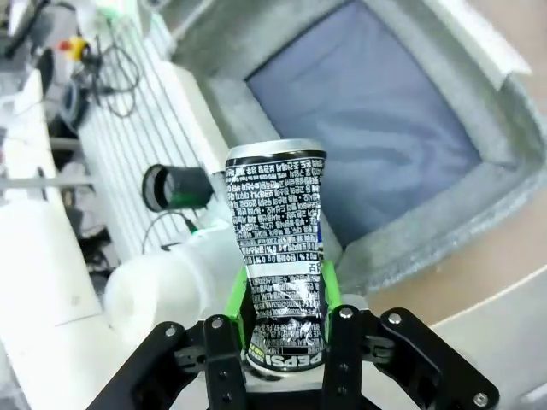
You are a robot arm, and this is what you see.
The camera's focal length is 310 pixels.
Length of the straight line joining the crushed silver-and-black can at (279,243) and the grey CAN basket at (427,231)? Approx. 15.6 cm.
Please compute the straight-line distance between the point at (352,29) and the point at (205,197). Approx. 37.6 cm.
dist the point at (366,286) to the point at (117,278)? Approx. 25.2 cm.
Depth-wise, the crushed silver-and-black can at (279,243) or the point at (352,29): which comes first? The crushed silver-and-black can at (279,243).
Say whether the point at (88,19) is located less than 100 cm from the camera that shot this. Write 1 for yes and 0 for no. 1
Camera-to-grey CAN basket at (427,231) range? Approx. 23.5 cm.
